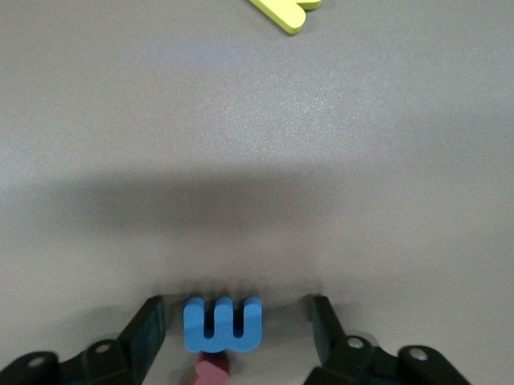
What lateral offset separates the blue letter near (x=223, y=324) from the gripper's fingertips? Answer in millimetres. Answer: left: 5
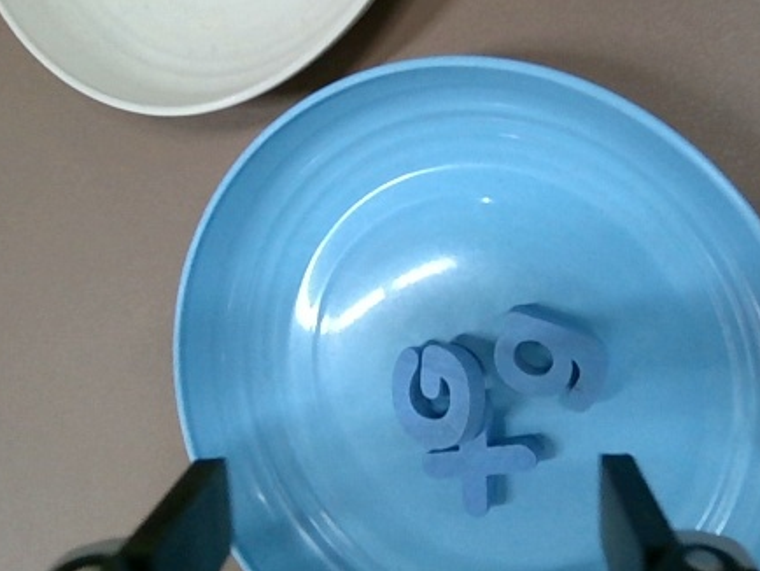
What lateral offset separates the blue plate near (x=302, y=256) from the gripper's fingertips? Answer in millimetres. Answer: left: 42
